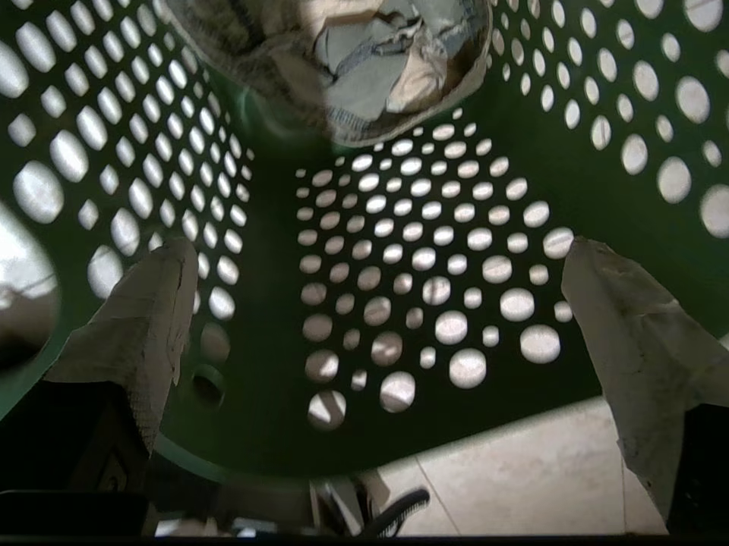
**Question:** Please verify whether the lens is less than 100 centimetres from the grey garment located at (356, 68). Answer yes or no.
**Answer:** yes

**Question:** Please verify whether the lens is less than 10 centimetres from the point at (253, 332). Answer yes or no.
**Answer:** no

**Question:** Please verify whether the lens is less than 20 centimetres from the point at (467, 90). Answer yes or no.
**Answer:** no

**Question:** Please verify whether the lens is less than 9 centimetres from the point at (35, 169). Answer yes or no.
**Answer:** no

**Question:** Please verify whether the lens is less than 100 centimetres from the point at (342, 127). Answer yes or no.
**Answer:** yes

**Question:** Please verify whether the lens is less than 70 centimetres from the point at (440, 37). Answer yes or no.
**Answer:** yes

